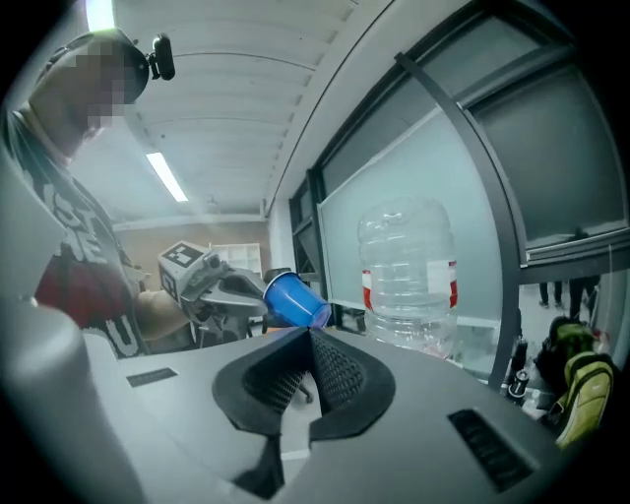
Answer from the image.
Q1. What distance separates point x=228, y=152 from point x=438, y=182?
Options: 4.1m | 2.4m | 1.4m | 0.8m
A1. 2.4m

Q2. Compute the depth of point x=281, y=124 in camera coordinates.
Options: 1.4m | 2.5m
A2. 1.4m

Q3. How far does the camera sit from point x=438, y=182?
Options: 1.5m | 2.3m | 0.7m | 1.0m
A3. 0.7m

Q4. Between point x=228, y=152 and point x=284, y=211, which is at greater depth?
Options: point x=284, y=211 | point x=228, y=152
A4. point x=284, y=211

Q5. depth check: point x=244, y=222 beyond point x=330, y=261?
Options: No | Yes
A5. Yes

Q6. Give the depth of point x=383, y=270 relative to the camera.
Options: 0.5m | 0.3m | 0.1m | 0.2m
A6. 0.3m

Q7. Distance from point x=284, y=211 to point x=383, y=270?
Options: 2.6m | 1.8m | 3.8m
A7. 2.6m

